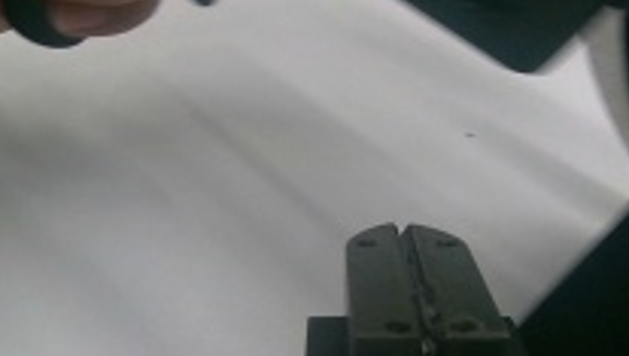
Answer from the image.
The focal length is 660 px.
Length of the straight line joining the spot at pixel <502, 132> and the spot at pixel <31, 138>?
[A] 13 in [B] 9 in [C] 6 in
C
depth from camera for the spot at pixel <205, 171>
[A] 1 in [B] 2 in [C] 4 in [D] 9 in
D
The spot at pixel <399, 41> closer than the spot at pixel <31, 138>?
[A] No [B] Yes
A
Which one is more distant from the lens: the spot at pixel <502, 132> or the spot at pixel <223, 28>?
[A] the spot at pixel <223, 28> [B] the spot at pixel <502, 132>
A
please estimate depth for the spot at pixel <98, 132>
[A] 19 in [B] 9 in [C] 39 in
B
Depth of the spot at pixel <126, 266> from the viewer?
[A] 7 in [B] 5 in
A
